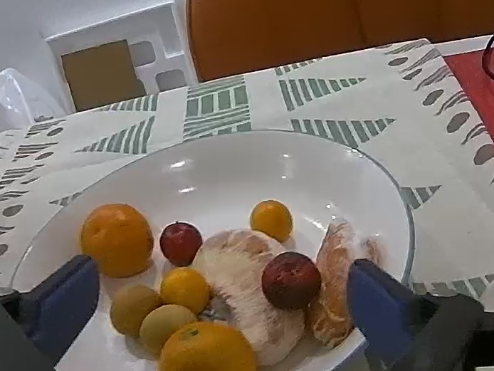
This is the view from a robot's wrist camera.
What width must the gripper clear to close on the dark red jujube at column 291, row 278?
Something like 26mm.
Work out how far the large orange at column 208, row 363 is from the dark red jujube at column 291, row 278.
51mm
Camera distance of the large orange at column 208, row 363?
That's 195mm.
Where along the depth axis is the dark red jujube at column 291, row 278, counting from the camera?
The dark red jujube at column 291, row 278 sits about 219mm away.
